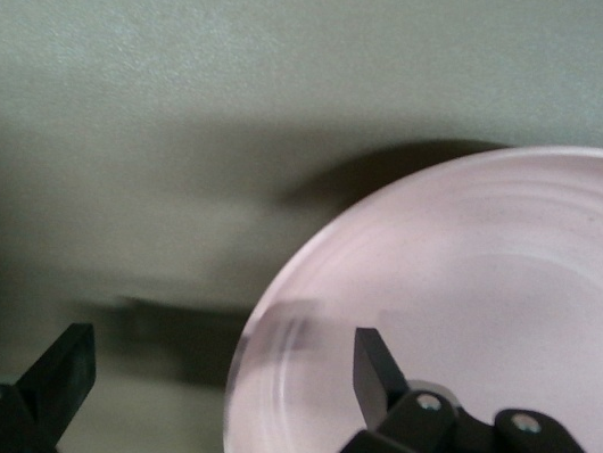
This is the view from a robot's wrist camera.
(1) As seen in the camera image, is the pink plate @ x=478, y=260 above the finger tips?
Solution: Yes.
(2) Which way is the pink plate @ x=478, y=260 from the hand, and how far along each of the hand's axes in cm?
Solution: Move the gripper 9.2 cm right, 3.5 cm up and 0.3 cm back.
